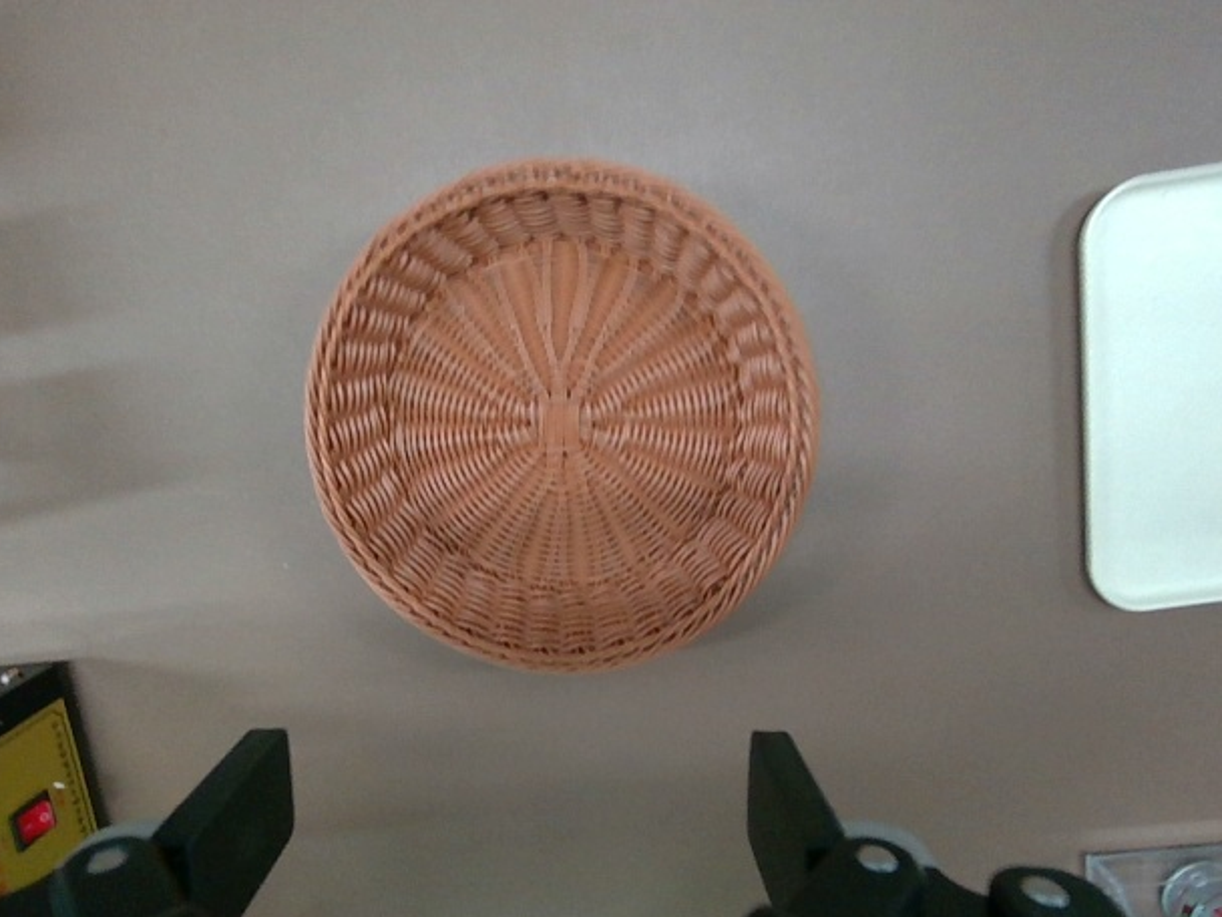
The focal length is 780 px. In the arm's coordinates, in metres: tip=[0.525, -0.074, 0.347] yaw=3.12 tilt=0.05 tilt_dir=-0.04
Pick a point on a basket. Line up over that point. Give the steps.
Basket: at (561, 413)
Where the gripper would land: (589, 488)
Offset right in the picture ≈ -0.016 m
Offset up in the picture ≈ 0.048 m
Picture right, in the arm's axes = (cos(yaw), sin(yaw)) = (cos(3.12), sin(3.12)) = (-1.000, 0.022)
Picture up, in the arm's axes = (-sin(yaw), cos(yaw)) = (-0.022, -1.000)
Move = offset right × picture right + offset up × picture up = -0.016 × (-1.000, 0.022) + 0.048 × (-0.022, -1.000) = (0.015, -0.048) m
Goal = tip + move = (0.525, -0.074) + (0.015, -0.048) = (0.540, -0.122) m
Distance to move = √(0.015² + (-0.048)²) = 0.050 m
Lined up already (within 0.02 m)? 0.050 ≥ 0.02, so no
